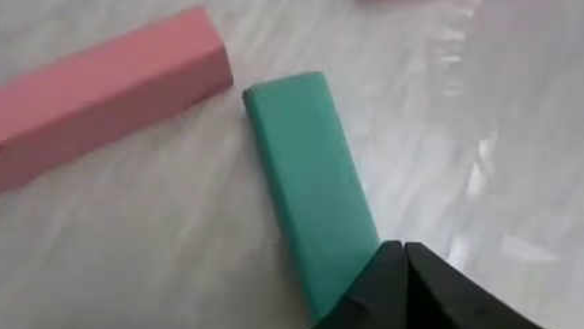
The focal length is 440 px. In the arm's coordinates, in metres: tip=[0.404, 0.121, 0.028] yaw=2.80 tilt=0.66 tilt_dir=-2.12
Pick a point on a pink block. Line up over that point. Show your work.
Pink block: at (3, 135)
Where the gripper would land: (374, 277)
Error right in the picture ≈ -0.094 m
Error up in the picture ≈ 0.028 m
Picture right, in the arm's axes = (cos(yaw), sin(yaw)) = (cos(2.80), sin(2.80)) = (-0.942, 0.335)
Picture up, in the arm's axes = (-sin(yaw), cos(yaw)) = (-0.335, -0.942)
Move = error right × picture right + error up × picture up = -0.094 × (-0.942, 0.335) + 0.028 × (-0.335, -0.942) = (0.079, -0.058) m
Goal = tip + move = (0.404, 0.121) + (0.079, -0.058) = (0.483, 0.063) m
Distance to move = √(0.079² + (-0.058)²) = 0.098 m
Lined up before moving (within 0.02 m)? 0.098 ≥ 0.02, so no
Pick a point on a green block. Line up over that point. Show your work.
Green block: at (317, 191)
Where the gripper would land: (374, 277)
Error right in the picture ≈ -0.020 m
Error up in the picture ≈ 0.020 m
Picture right, in the arm's axes = (cos(yaw), sin(yaw)) = (cos(2.80), sin(2.80)) = (-0.942, 0.335)
Picture up, in the arm's axes = (-sin(yaw), cos(yaw)) = (-0.335, -0.942)
Move = error right × picture right + error up × picture up = -0.020 × (-0.942, 0.335) + 0.020 × (-0.335, -0.942) = (0.012, -0.026) m
Goal = tip + move = (0.404, 0.121) + (0.012, -0.026) = (0.416, 0.095) m
Distance to move = √(0.012² + (-0.026)²) = 0.029 m
Lined up before moving (within 0.02 m)? 0.029 ≥ 0.02, so no
